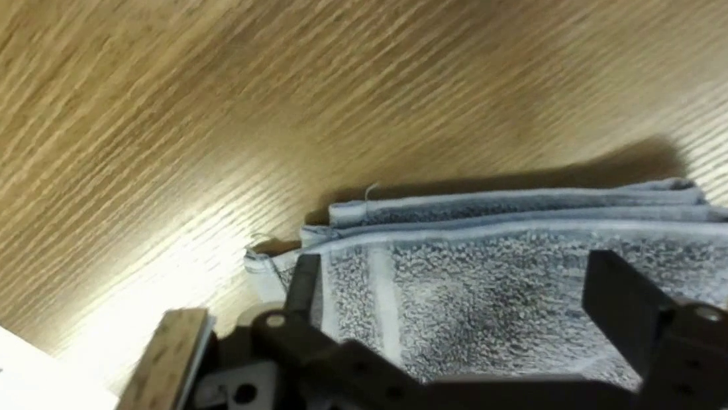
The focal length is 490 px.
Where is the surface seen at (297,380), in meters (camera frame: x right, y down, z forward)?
(-0.014, 0.036, 0.100)

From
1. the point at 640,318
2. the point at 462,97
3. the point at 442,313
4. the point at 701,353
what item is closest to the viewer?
the point at 701,353

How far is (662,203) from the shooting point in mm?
170

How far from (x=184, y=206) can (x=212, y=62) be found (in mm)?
66

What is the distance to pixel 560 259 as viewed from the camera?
18.6cm

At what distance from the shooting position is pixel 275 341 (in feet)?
0.350

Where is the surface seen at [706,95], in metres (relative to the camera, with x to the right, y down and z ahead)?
(0.112, -0.036, 0.158)

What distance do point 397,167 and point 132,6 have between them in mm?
104

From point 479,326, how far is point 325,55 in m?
0.132

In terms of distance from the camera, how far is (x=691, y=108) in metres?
0.160

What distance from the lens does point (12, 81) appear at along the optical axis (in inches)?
7.28

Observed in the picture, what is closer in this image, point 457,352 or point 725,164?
point 725,164

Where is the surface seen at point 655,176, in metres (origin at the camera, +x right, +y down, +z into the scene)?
(0.106, -0.010, 0.175)

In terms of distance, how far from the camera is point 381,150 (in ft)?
0.597

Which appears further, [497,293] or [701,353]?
[497,293]

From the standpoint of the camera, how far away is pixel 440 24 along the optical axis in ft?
0.507

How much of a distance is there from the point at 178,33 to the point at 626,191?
0.541ft

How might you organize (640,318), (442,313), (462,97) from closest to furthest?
(640,318) → (462,97) → (442,313)

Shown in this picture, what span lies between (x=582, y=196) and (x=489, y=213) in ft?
0.111

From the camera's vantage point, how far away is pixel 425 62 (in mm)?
162

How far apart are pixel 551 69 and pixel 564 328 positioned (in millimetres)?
110

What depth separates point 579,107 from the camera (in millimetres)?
164

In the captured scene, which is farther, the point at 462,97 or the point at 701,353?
the point at 462,97
